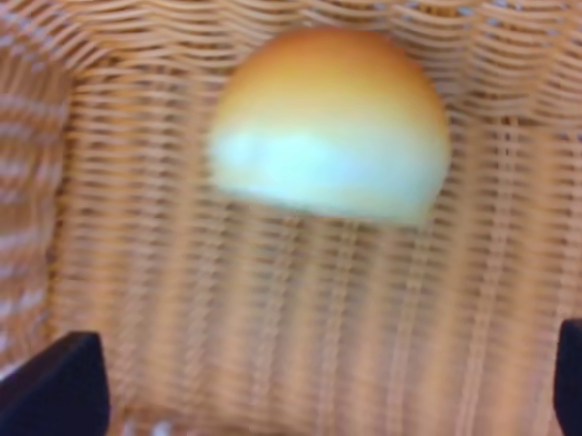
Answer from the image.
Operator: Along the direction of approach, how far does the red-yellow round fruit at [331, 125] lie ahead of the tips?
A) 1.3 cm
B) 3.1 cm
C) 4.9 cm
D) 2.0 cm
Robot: C
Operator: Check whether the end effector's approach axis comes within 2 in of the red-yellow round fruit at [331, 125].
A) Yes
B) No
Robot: A
